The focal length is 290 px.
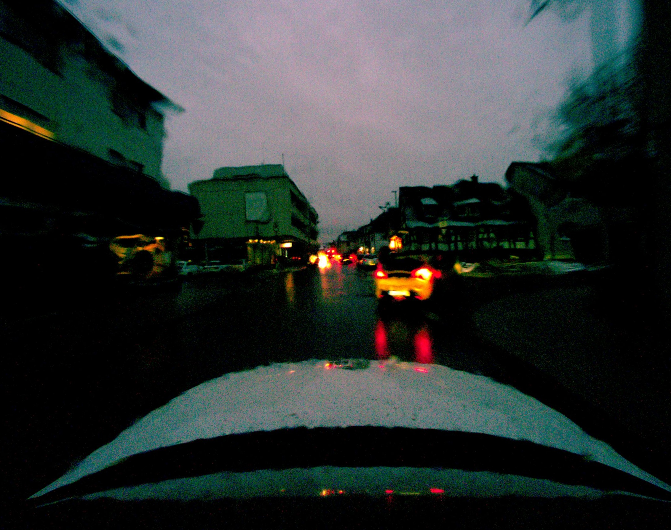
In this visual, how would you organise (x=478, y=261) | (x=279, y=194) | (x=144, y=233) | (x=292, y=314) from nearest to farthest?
(x=292, y=314)
(x=144, y=233)
(x=478, y=261)
(x=279, y=194)

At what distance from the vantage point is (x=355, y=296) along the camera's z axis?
10186 millimetres

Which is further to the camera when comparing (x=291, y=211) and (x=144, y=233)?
(x=291, y=211)

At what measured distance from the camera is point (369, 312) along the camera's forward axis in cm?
767

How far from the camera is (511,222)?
26.8 metres

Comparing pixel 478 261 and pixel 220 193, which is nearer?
pixel 478 261

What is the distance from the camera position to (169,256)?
1357cm

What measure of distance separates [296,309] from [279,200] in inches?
1190

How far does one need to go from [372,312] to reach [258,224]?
103 feet

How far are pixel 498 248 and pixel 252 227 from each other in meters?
27.8

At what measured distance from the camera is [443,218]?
735 inches

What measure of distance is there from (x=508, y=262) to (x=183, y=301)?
999 inches

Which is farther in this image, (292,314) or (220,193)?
(220,193)

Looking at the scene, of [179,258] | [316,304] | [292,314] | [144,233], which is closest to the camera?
[292,314]

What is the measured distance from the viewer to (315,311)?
7.75 metres

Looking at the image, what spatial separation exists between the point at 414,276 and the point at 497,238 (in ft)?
79.7

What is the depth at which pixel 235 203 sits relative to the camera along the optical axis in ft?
120

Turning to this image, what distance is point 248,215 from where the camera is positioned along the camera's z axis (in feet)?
120

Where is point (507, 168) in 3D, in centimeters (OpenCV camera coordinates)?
(334, -185, 543)

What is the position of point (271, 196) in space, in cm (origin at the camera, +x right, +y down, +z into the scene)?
(-807, -858, 3627)

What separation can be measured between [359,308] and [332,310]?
73 centimetres

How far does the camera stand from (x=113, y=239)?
10234 mm

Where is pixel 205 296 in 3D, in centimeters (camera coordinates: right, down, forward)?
(-513, 124, 1156)
